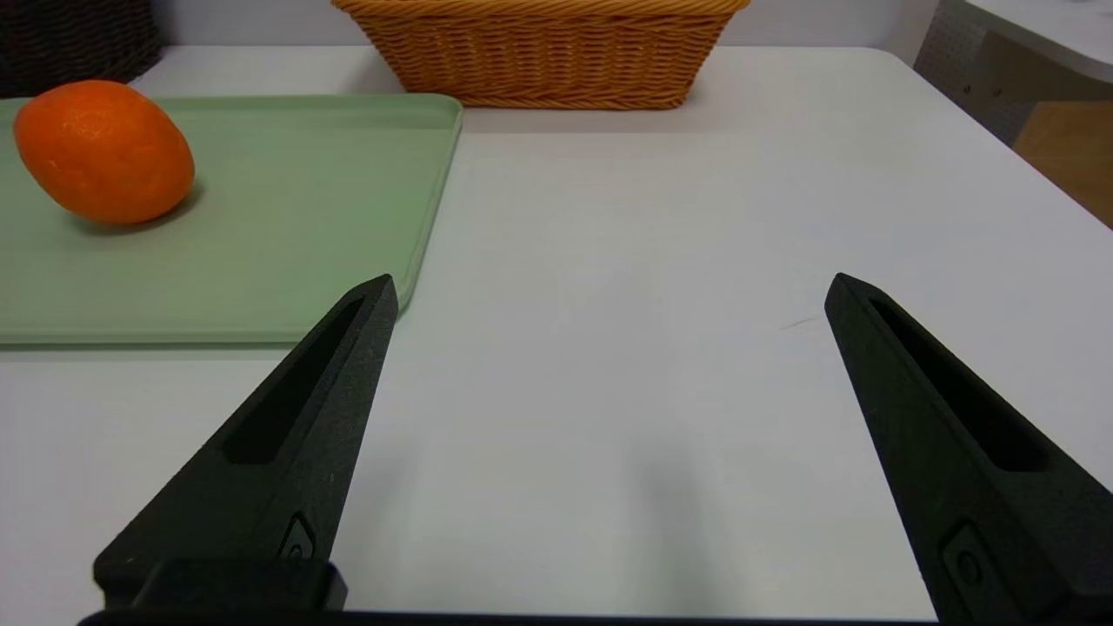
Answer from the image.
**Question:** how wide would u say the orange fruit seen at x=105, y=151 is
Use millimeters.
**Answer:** 72 millimeters.

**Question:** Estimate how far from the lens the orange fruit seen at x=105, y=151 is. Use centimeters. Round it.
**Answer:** 29 centimeters.

